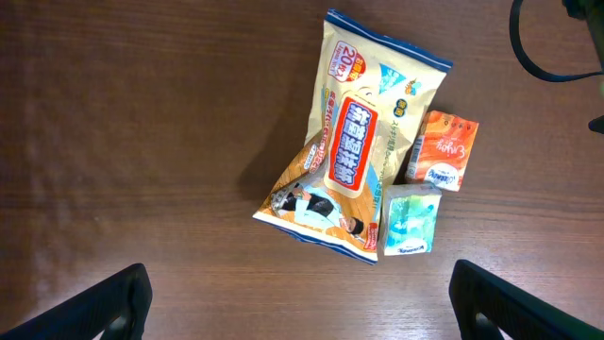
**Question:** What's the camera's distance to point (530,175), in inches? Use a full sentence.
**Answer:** The camera is separated from point (530,175) by 13.9 in.

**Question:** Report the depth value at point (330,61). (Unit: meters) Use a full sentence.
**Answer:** The depth of point (330,61) is 0.287 m.

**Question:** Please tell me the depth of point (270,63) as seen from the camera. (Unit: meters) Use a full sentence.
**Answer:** Looking through the camera, point (270,63) is about 0.319 m away.

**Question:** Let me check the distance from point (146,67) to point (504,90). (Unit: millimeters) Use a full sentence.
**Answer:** The distance separating point (146,67) and point (504,90) is roughly 387 mm.

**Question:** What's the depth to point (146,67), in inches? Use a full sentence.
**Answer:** Point (146,67) lies at roughly 12.2 in from the camera.

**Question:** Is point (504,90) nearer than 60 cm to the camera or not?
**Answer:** Yes.

